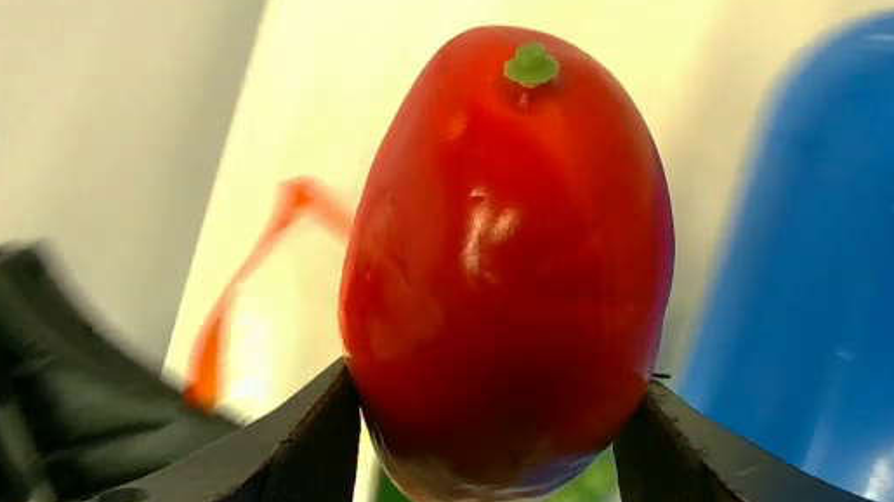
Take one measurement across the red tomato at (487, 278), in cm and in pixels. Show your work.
Physical size: about 5.6 cm
Edge pixels: (348, 248), (663, 316)
Size in pixels = sqrt((663 - 348)^2 + (316 - 248)^2) = 322 px
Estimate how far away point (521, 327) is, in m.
0.101
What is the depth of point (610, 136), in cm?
10.2
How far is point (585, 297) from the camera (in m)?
0.101
